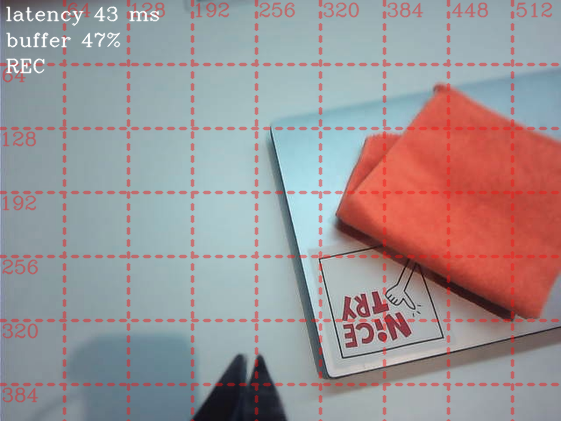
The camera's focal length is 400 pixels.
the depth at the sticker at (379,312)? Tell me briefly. Around 29.8 centimetres.
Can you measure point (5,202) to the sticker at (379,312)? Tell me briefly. Looks like 34.0 centimetres.
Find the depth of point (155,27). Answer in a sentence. Its depth is about 44.7 centimetres.
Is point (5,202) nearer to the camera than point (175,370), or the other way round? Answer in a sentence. That's point (175,370).
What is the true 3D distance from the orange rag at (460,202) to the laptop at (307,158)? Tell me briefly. About 13.1 centimetres apart.
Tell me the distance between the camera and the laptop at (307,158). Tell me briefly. 35.2 centimetres, roughly.
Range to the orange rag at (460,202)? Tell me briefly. 31.3 centimetres.
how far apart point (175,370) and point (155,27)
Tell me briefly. Close to 36.2 centimetres.
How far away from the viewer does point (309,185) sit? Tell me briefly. Around 34.1 centimetres.
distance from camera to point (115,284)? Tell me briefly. About 32.9 centimetres.
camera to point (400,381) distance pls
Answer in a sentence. The depth is 29.6 centimetres.
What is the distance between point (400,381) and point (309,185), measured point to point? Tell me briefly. Just about 16.8 centimetres.
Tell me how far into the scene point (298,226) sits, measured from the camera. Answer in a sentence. I'd estimate 32.6 centimetres.
